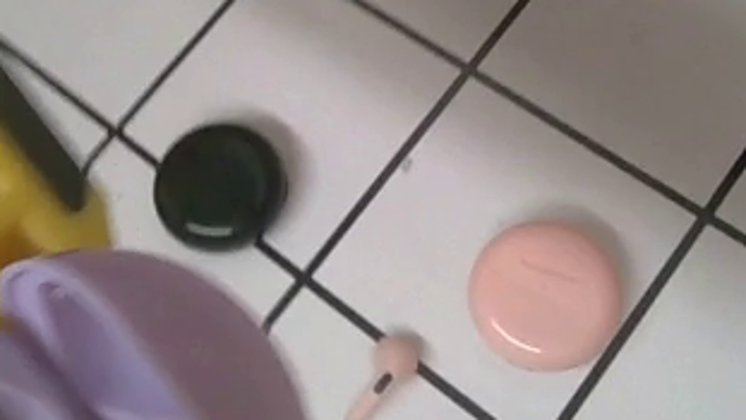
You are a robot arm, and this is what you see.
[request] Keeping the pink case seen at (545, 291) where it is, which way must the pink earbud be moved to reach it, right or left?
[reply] Right.
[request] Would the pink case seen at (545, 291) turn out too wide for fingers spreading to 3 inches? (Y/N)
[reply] N.
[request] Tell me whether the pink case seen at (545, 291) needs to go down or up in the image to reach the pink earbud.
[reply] Down.
